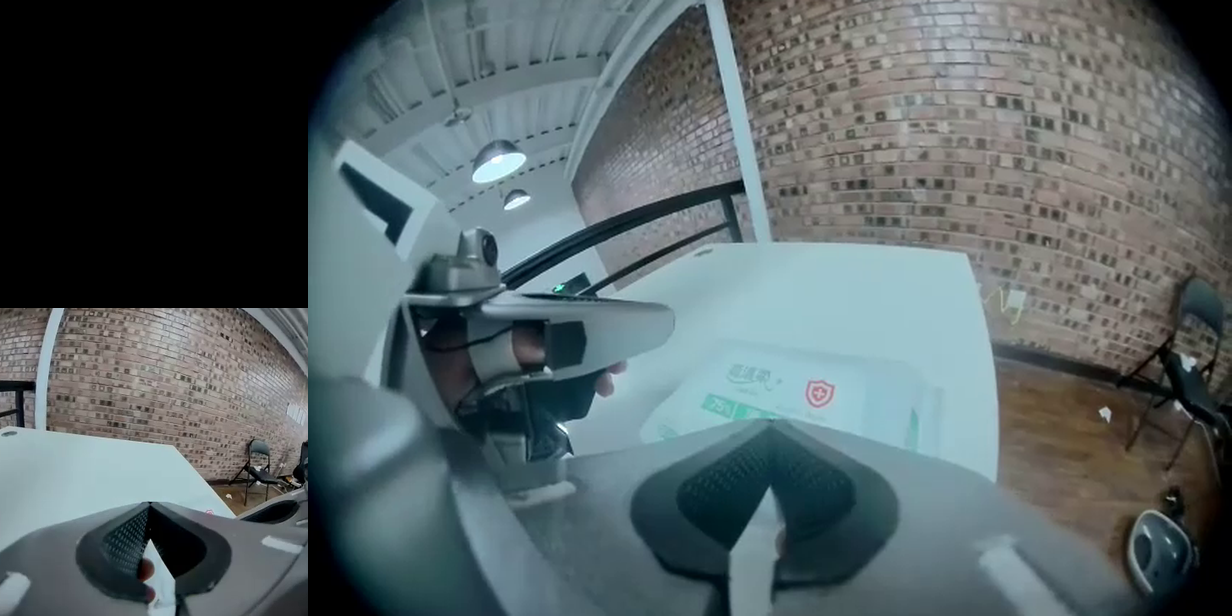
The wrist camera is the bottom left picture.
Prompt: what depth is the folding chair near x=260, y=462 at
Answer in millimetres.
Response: 1899

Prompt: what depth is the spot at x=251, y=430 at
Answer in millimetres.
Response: 1523

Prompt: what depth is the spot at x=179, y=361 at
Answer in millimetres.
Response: 940

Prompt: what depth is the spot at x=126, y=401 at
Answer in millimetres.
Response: 1036

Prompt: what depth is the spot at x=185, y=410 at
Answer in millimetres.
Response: 1189

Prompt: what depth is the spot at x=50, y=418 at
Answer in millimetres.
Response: 941

